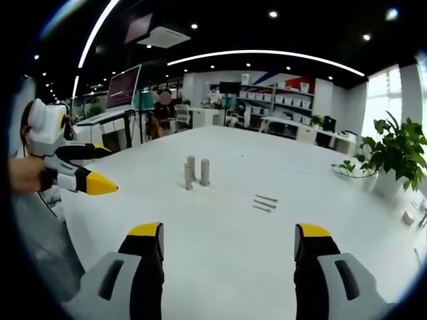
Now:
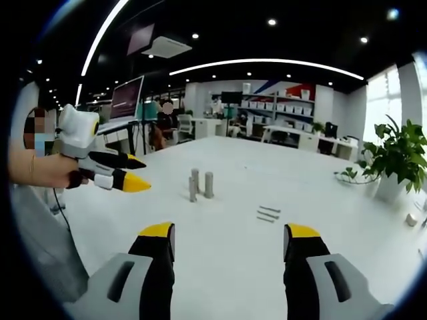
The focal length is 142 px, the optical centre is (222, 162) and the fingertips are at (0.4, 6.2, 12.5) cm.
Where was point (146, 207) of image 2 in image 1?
[140, 196]
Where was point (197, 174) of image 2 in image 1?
[193, 161]
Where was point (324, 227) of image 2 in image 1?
[323, 218]
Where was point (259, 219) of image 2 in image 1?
[255, 208]
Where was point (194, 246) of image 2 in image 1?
[189, 235]
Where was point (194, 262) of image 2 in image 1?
[189, 252]
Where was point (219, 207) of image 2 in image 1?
[215, 195]
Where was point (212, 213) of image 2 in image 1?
[208, 201]
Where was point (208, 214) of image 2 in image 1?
[204, 202]
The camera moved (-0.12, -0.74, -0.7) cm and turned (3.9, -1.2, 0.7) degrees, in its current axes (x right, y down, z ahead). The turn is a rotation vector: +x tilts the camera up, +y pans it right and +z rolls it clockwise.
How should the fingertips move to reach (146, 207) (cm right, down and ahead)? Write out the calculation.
In image 1: (140, 196)
Lens distortion: too large to triangulate
Estimated depth ≈ 28.7 cm
Right of the camera ≈ -17.9 cm
Down from the camera ≈ 10.6 cm
Offset = (right, down, depth) - fingertips = (-17.9, 10.6, 28.7) - (0.4, 6.2, 12.5) = (-18.3, 4.4, 16.2) cm
If I closed now, would that point be between the fingertips? no
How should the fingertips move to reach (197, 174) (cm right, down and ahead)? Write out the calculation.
In image 1: (193, 161)
Lens distortion: small
Without the rotation = (193, 161) rotated by (-3.9, 1.2, -0.7) degrees = (196, 171)
Parallax in y = 171 - 174 = -3 px, too small to triangulate
Estimated depth ≈ 35.4 cm
Right of the camera ≈ -6.4 cm
Down from the camera ≈ 2.9 cm
Offset = (right, down, depth) - fingertips = (-6.4, 2.9, 35.4) - (0.4, 6.2, 12.5) = (-6.8, -3.3, 22.9) cm
If I closed now, would that point be between the fingertips? no
